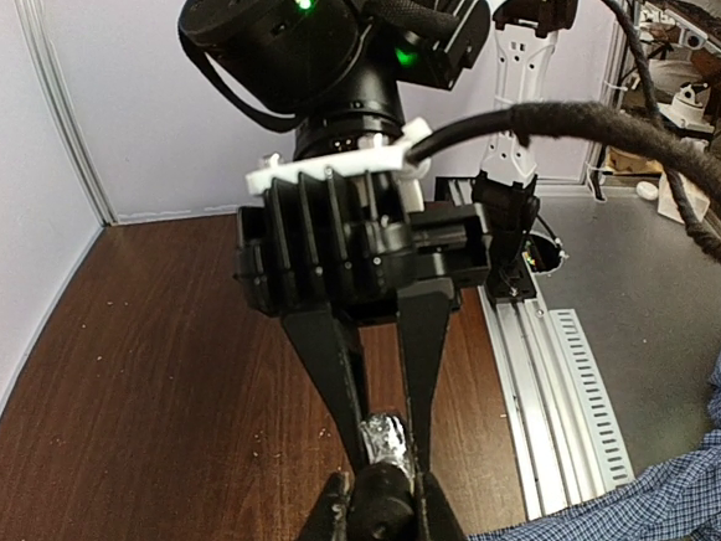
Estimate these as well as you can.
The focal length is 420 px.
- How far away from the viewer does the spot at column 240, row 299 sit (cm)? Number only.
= 58.4
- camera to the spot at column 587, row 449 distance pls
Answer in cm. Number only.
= 37.5
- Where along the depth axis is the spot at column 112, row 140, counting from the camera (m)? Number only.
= 0.700
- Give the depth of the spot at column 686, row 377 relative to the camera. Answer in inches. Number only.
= 16.2
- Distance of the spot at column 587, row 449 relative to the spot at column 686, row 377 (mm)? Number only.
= 190
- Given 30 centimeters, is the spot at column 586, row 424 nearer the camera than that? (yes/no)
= No
